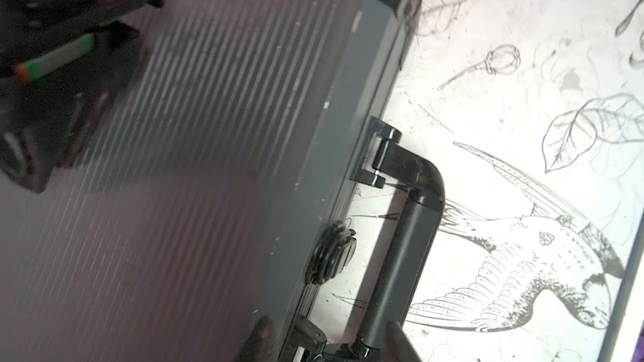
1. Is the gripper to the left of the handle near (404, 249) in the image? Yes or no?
Yes.
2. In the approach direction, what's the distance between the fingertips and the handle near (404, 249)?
It's 9.5 cm.
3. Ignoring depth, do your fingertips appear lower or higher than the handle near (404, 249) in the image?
In the image, the fingertips appear lower than the handle near (404, 249).
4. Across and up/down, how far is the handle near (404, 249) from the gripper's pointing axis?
Move the gripper 4.7 cm right and 5.6 cm down.
